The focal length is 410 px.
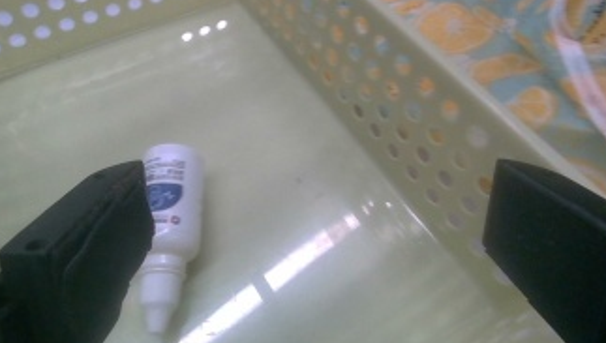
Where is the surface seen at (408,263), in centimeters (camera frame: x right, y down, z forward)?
(5.2, 4.5, 20.8)

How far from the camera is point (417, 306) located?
198mm

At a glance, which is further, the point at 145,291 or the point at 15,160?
the point at 15,160

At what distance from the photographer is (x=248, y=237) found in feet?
0.678

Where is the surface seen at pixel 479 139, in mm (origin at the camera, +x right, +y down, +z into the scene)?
(70, -13, 165)

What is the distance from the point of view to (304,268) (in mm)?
202

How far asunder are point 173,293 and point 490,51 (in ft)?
0.804

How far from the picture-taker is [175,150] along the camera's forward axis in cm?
19.2

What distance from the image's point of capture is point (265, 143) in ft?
0.774

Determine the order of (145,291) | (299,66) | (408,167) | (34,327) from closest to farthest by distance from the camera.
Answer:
(34,327)
(145,291)
(408,167)
(299,66)

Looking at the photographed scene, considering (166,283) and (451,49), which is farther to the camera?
(451,49)

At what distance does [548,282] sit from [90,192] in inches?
3.42

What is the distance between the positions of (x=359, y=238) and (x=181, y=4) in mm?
200

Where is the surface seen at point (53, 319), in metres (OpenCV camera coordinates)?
(-0.037, 0.022, 0.059)

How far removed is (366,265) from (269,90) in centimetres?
12.2

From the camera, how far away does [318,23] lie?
0.737ft

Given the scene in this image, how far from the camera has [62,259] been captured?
6.0 centimetres

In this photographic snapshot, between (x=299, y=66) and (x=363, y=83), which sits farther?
(x=299, y=66)

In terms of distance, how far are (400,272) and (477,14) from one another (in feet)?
0.668

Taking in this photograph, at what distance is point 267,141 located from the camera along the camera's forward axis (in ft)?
0.776

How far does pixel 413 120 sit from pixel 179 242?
4.71 inches

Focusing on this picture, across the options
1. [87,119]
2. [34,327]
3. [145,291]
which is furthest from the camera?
[87,119]

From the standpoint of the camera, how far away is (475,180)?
0.579 feet
